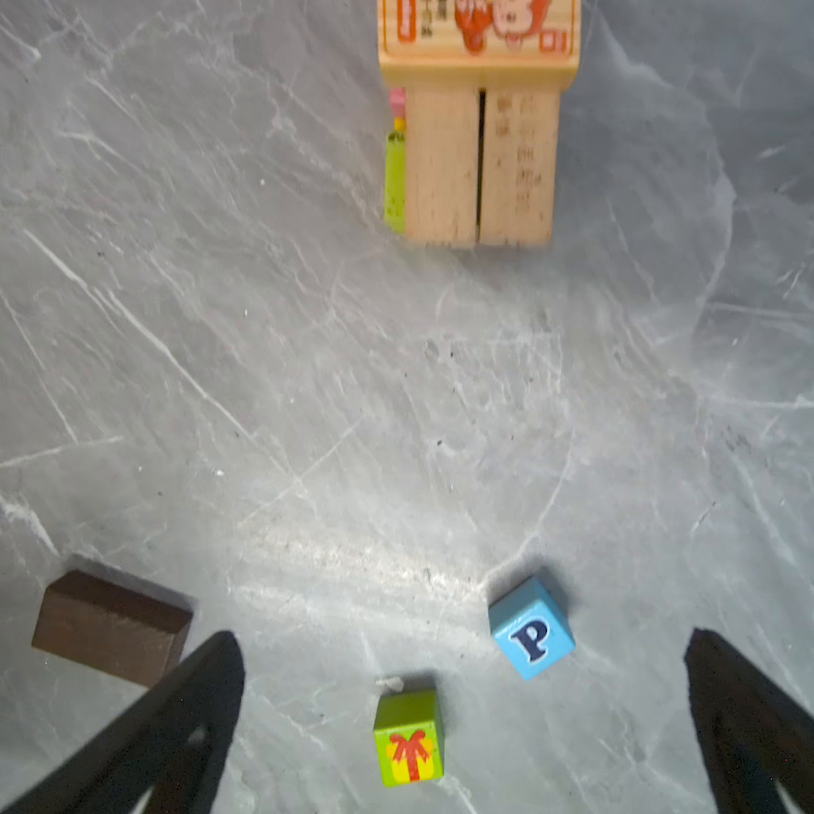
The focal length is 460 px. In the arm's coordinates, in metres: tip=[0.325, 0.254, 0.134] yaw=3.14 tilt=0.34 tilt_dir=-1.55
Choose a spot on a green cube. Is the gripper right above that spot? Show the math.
Green cube: pixel (408, 733)
Going straight down, the gripper lands at: (462, 476)
Gap right in the picture ≈ -0.025 m
Gap up in the picture ≈ -0.108 m
Picture right, in the arm's axes = (cos(yaw), sin(yaw)) = (cos(3.14), sin(3.14)) = (-1.000, 0.002)
Picture up, in the arm's axes = (-sin(yaw), cos(yaw)) = (-0.002, -1.000)
Move = gap right × picture right + gap up × picture up = -0.025 × (-1.000, 0.002) + (-0.108) × (-0.002, -1.000) = (0.025, 0.108) m
Goal = tip + move = (0.325, 0.254) + (0.025, 0.108) = (0.350, 0.362) m
Distance to move = √(0.025² + 0.108²) = 0.111 m
Lined up (within 0.02 m)? 0.111 ≥ 0.02, so no
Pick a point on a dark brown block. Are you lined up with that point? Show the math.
Dark brown block: pixel (105, 625)
Going straight down, the gripper lands at: (462, 476)
Gap right in the picture ≈ -0.161 m
Gap up in the picture ≈ -0.059 m
Picture right, in the arm's axes = (cos(yaw), sin(yaw)) = (cos(3.14), sin(3.14)) = (-1.000, 0.002)
Picture up, in the arm's axes = (-sin(yaw), cos(yaw)) = (-0.002, -1.000)
Move = gap right × picture right + gap up × picture up = -0.161 × (-1.000, 0.002) + (-0.059) × (-0.002, -1.000) = (0.161, 0.059) m
Goal = tip + move = (0.325, 0.254) + (0.161, 0.059) = (0.486, 0.313) m
Distance to move = √(0.161² + 0.059²) = 0.171 m
Lined up (within 0.02 m)? 0.171 ≥ 0.02, so no
